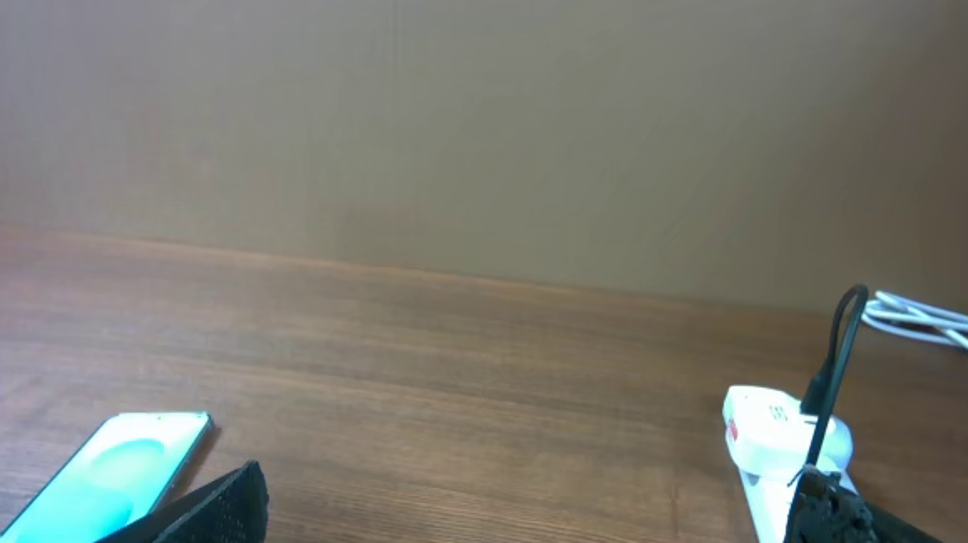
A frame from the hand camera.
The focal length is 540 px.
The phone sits 0.321 meters from the camera.
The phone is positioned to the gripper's left.
